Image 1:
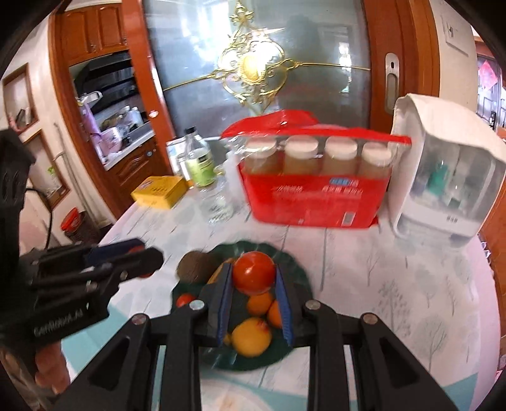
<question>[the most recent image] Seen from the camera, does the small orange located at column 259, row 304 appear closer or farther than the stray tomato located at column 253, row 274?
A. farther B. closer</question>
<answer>A</answer>
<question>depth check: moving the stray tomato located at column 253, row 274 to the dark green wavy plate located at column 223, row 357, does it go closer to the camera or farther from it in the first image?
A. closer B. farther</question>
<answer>B</answer>
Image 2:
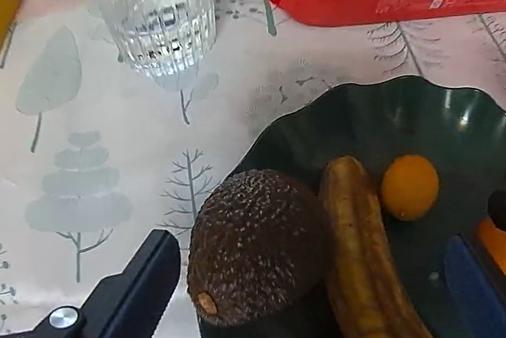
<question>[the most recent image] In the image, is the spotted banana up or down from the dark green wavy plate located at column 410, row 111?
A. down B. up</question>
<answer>A</answer>
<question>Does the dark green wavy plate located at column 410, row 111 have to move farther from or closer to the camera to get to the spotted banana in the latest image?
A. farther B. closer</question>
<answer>B</answer>
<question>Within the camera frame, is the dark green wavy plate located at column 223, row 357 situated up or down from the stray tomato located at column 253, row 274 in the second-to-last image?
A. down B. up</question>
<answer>A</answer>
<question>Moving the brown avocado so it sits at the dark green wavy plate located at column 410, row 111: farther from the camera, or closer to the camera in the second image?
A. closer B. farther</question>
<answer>B</answer>
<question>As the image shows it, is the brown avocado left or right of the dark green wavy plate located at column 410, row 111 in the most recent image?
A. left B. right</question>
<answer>A</answer>
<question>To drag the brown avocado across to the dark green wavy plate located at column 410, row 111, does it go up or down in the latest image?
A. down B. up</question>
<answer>B</answer>
